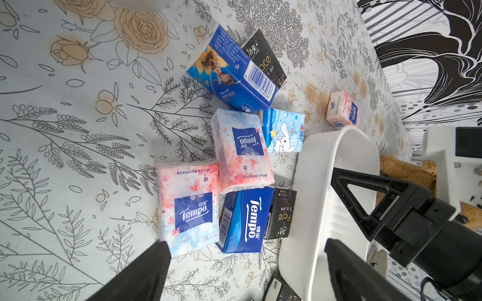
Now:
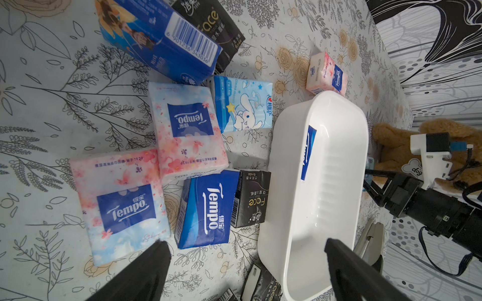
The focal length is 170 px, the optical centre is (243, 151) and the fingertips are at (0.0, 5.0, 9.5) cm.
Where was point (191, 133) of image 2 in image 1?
[249, 153]
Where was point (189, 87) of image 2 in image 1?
[245, 114]
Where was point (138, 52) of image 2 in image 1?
[214, 85]
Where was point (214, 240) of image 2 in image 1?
[251, 249]
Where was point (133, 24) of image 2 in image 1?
[224, 68]
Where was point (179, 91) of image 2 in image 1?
[239, 117]
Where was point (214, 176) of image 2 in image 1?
[256, 190]
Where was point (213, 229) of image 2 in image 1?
[251, 237]
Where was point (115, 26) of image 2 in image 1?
[208, 68]
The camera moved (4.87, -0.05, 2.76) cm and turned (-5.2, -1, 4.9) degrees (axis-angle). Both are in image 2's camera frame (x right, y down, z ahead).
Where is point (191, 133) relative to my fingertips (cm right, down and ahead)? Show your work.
In image 1: (249, 153)
Lens distortion: small
With the camera's turn undone = (249, 153) rotated by (5.2, 1, -4.9) degrees = (251, 137)
Disparity in x = 251 - 191 = 60 px
Pixels from centre = 251 - 243 = 8 px
Depth = (focal length * move right - pixels from centre * move ahead) / disparity = (170 * 4.87 - 8 * 2.76) / 60 = (827.9 - 22.08) / 60 = 805.82 / 60 = 13.4 cm
Right of the camera = (x - centre x) * depth / focal length = (191 - 243) * 13.4 / 170 = -4.1 cm
Down from the camera = (y - centre y) * depth / focal length = (133 - 151) * 13.4 / 170 = -1.4 cm
From the fingertips = (right, down, depth) - fingertips = (-4.1, -1.4, 13.4) - (0.0, 5.0, 9.5) = (-4.1, -6.4, 3.9) cm
If I closed now, would that point be between the fingertips? no
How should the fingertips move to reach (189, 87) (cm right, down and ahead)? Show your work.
In image 1: (245, 114)
Lens distortion: small
With the camera's turn undone = (245, 114) rotated by (5.2, 1, -4.9) degrees = (244, 97)
Disparity in x = 244 - 189 = 55 px
Pixels from centre = 244 - 243 = 1 px
Depth = (focal length * move right - pixels from centre * move ahead) / disparity = (170 * 4.87 - 1 * 2.76) / 55 = (827.9 - 2.76) / 55 = 825.14 / 55 = 15.0 cm
Right of the camera ~ -4.7 cm
Down from the camera ~ -5.3 cm
From the fingertips = (right, down, depth) - fingertips = (-4.7, -5.3, 15.0) - (0.0, 5.0, 9.5) = (-4.7, -10.3, 5.5) cm
If I closed now, would that point be between the fingertips? no
